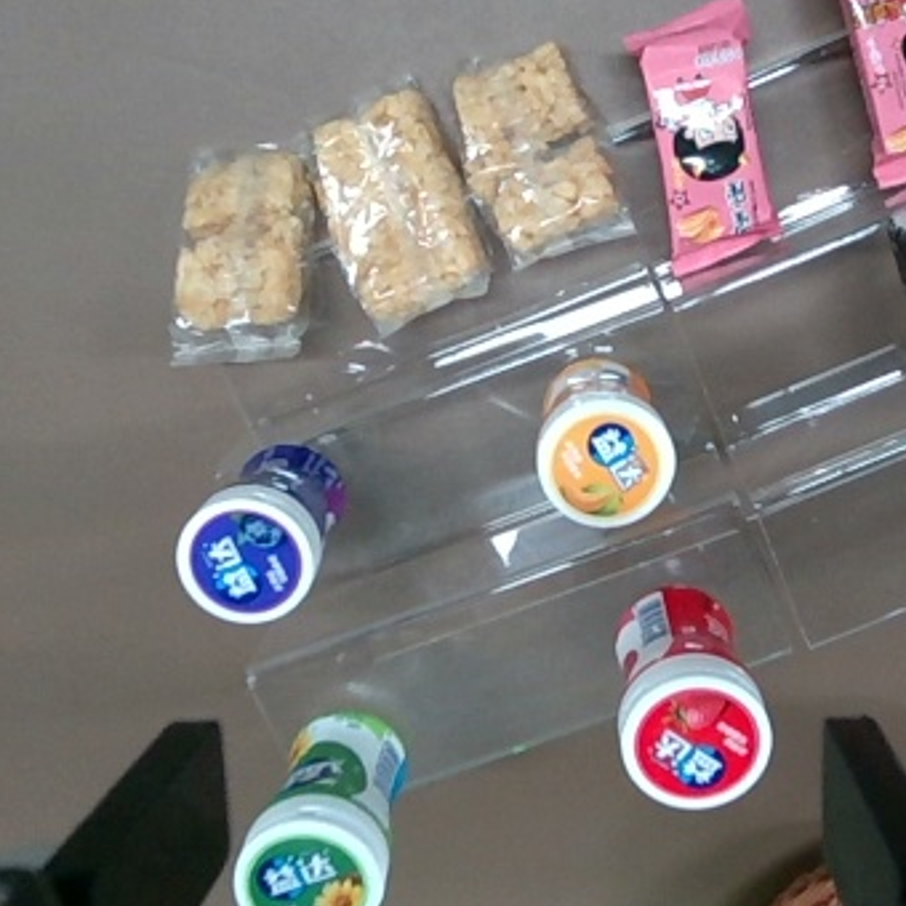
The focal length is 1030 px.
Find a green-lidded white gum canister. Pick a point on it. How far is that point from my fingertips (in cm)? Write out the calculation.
Where the fingertips would meet: pixel (533, 730), depth: about 15.5 cm
Green-lidded white gum canister: pixel (315, 854), depth: about 37.4 cm
Ahead = object depth - fingertip depth = 37.4 - 15.5 = 21.9 cm
Right of the fingertips: about -9.4 cm
Down from the fingertips: about 12.2 cm
Straight-line distance = sqrt(ahead^2 + right^2 + down^2) = sqrt(21.9^2 + (-9.4)^2 + 12.2^2) = 26.8 cm
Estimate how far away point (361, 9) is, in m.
0.529
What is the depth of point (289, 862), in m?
0.374
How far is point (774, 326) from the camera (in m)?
0.571
